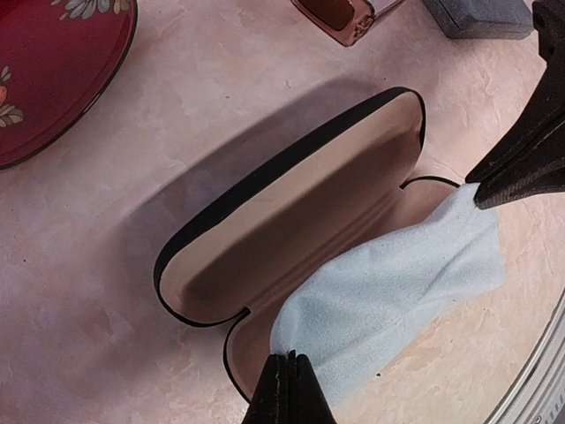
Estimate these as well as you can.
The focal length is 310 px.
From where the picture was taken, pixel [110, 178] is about 15 cm away.
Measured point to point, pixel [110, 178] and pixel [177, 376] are 11 cm apart.
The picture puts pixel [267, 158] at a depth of 17 cm.
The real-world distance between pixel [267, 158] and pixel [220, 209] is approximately 7 cm.
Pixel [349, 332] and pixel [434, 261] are 4 cm apart.
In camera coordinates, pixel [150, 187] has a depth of 15 cm.
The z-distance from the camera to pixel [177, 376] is 14 cm.
